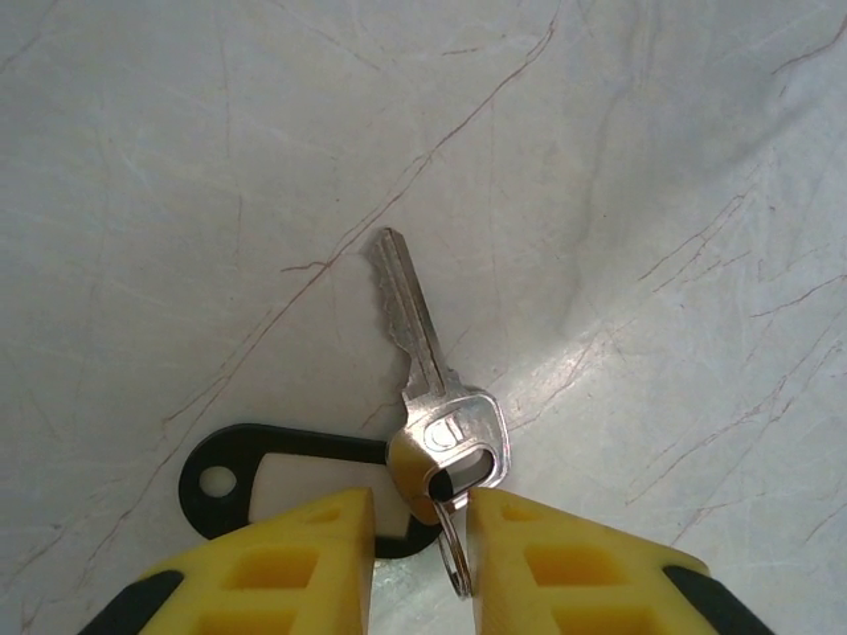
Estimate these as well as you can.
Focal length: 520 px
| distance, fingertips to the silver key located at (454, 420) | 2 centimetres |
